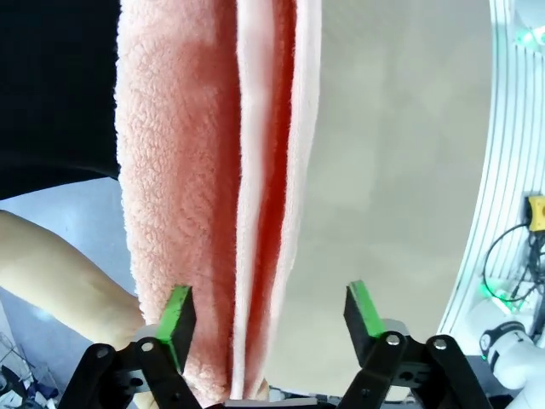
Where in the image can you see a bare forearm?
(51,273)

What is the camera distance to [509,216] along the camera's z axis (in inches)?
23.70

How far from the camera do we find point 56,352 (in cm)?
219.7

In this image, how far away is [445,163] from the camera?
485mm

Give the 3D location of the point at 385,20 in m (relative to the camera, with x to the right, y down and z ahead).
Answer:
(0.200, -0.331, 0.448)

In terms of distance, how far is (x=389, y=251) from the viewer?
0.54m

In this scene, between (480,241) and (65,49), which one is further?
(480,241)

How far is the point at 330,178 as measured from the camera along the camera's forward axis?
0.53 m

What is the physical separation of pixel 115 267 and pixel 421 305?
1788 mm

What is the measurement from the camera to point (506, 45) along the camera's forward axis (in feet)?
1.67

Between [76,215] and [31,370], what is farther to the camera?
[31,370]

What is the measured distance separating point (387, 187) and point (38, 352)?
11.478ft

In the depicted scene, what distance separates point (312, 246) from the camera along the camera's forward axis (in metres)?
0.57

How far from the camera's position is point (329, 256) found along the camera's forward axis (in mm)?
564

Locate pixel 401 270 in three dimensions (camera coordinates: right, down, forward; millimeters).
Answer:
(246, 116, 543)

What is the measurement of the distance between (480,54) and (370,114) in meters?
0.26

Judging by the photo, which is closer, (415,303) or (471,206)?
(471,206)

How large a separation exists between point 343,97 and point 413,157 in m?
0.16
